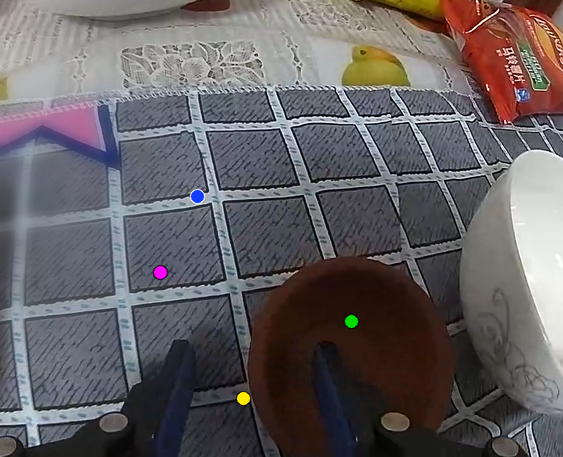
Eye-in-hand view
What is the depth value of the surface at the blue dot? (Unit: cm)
about 15.5 cm
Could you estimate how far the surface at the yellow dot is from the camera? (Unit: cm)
about 12.3 cm
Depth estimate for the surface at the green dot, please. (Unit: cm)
about 13.0 cm
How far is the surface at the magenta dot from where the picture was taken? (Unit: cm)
about 13.6 cm
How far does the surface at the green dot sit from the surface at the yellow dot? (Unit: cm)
about 4.8 cm
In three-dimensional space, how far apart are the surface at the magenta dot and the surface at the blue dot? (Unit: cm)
about 3.7 cm
